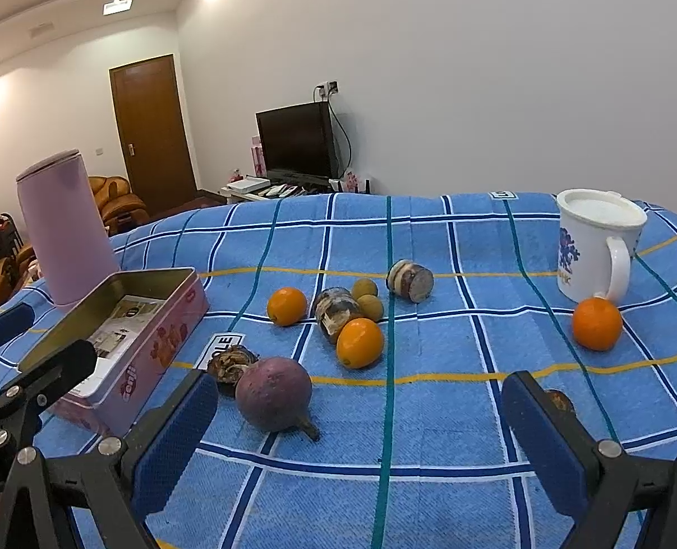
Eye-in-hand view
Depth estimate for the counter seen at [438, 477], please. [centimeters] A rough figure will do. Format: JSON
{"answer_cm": 17}

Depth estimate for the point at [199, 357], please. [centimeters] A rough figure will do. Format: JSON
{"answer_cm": 29}

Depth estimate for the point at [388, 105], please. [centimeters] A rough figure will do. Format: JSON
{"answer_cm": 150}

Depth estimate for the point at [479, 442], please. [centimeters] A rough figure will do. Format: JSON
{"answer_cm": 18}

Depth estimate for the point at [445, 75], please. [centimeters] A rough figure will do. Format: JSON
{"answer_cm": 120}

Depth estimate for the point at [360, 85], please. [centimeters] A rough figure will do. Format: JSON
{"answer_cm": 157}

